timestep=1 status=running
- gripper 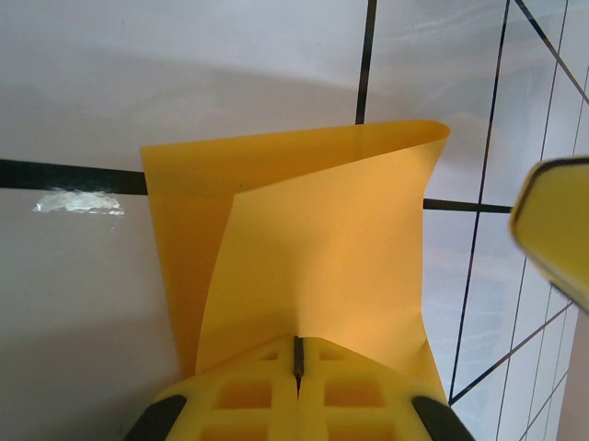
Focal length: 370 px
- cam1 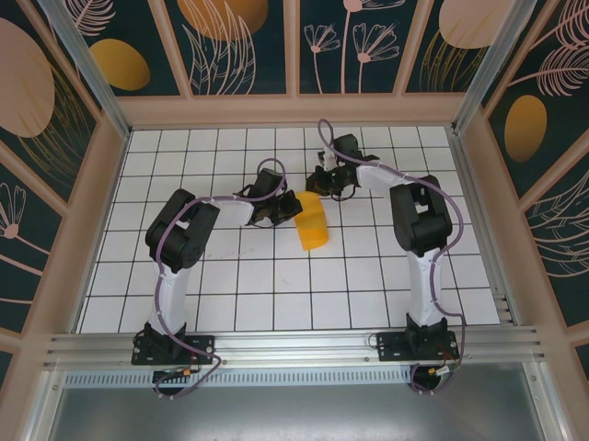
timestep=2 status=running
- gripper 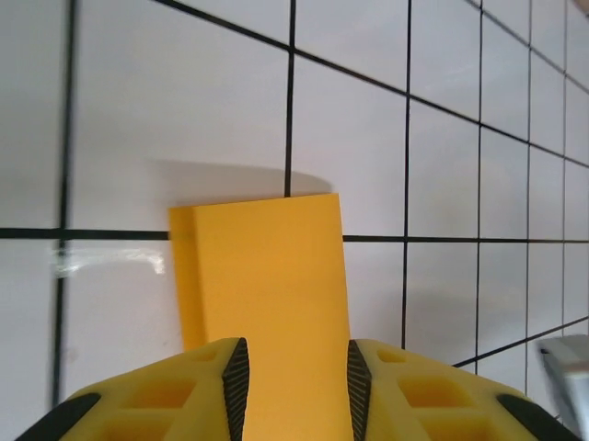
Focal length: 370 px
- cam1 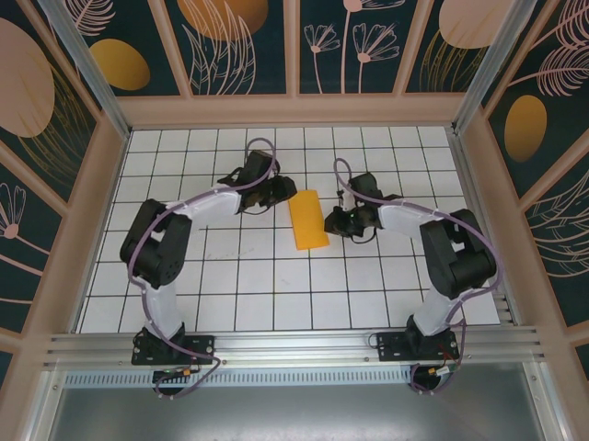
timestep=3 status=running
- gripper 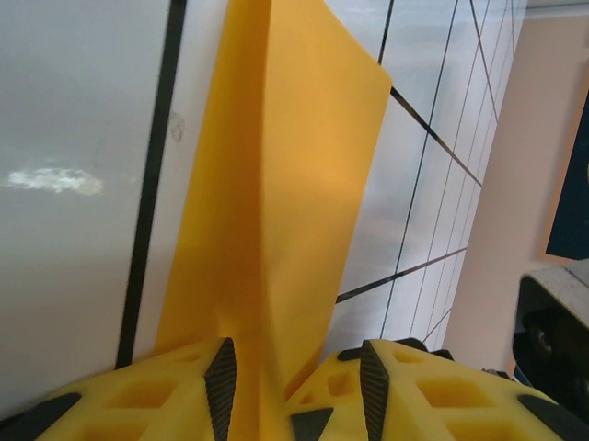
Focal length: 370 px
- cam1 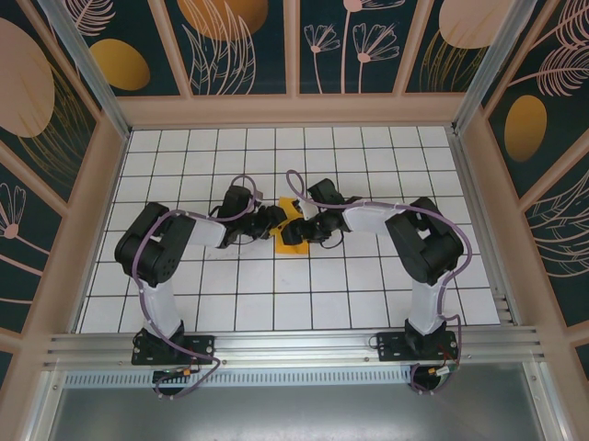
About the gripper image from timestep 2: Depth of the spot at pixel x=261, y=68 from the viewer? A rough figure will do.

18 cm.

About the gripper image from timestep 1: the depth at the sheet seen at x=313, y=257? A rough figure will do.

About 9 cm.

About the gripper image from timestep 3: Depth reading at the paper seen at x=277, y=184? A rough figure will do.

11 cm from the camera.

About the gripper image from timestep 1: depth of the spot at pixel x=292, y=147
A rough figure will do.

9 cm, roughly.

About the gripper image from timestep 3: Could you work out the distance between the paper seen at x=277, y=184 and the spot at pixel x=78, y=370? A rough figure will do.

Roughly 7 cm.

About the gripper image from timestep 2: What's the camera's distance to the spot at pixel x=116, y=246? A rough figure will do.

Depth: 14 cm.

